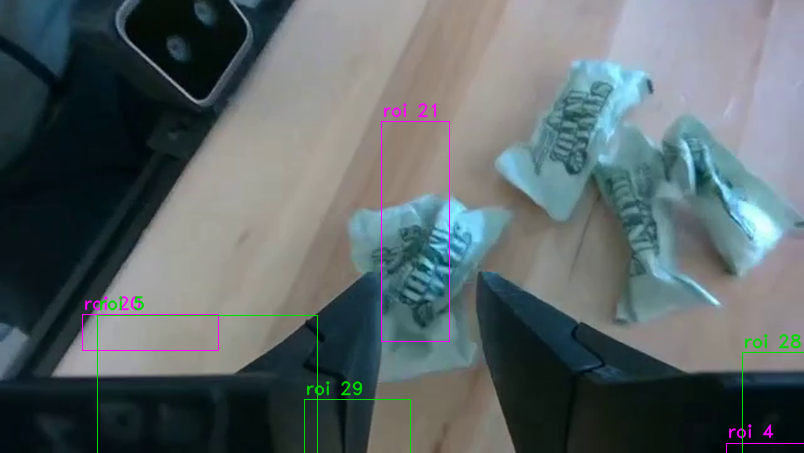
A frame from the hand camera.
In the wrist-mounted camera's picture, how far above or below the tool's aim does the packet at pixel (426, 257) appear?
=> up 0.3 inches
